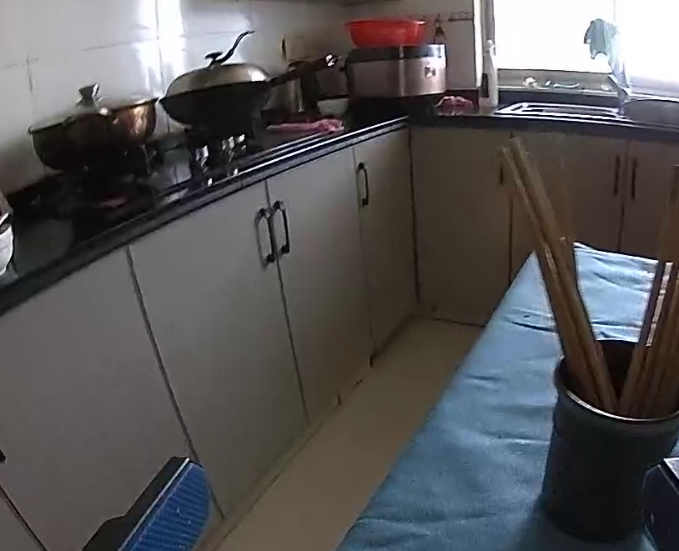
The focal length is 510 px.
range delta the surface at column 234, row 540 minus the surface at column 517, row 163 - 82.3 centimetres
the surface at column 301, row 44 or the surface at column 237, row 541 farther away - the surface at column 301, row 44
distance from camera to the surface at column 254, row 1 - 169.3 centimetres
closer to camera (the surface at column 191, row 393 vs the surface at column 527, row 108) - the surface at column 191, row 393
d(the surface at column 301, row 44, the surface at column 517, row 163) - 190.4 centimetres
